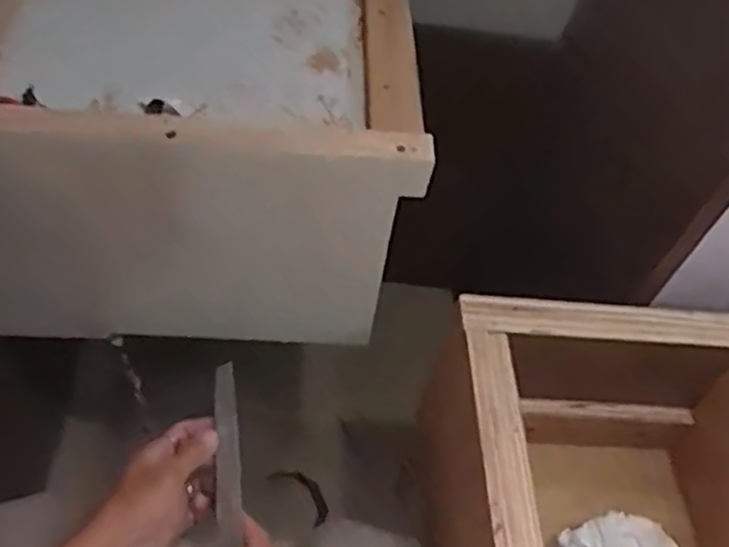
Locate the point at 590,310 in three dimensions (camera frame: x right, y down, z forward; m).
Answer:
(0.196, 0.032, 0.652)

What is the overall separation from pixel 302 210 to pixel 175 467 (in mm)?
229

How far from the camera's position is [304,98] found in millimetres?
690

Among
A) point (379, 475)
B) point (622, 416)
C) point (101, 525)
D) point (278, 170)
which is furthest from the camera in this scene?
point (379, 475)

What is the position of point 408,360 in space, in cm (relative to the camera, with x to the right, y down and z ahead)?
(7.0, 13.8, 118.9)

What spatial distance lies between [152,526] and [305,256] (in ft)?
0.849

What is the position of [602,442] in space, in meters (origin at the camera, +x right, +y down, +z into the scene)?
(0.231, 0.164, 0.728)

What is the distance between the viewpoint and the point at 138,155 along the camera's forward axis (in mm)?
566

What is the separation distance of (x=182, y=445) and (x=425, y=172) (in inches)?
11.51

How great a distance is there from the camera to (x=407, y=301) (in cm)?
116.2

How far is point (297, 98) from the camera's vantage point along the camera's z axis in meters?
0.690

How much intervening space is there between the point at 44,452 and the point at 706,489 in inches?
31.50

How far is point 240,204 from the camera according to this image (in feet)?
2.040

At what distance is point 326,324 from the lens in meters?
0.724

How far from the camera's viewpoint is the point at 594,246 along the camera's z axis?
1.071 m

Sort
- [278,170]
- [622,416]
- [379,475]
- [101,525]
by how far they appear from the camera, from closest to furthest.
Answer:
[101,525]
[278,170]
[622,416]
[379,475]

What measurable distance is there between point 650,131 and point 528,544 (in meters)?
0.631

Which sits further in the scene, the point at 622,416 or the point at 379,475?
the point at 379,475

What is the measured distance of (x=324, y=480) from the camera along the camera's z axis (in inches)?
39.00

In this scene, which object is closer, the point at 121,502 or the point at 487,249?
the point at 121,502

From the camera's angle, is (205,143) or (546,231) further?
(546,231)

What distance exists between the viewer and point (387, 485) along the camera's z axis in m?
1.005

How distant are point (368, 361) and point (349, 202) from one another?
606 mm
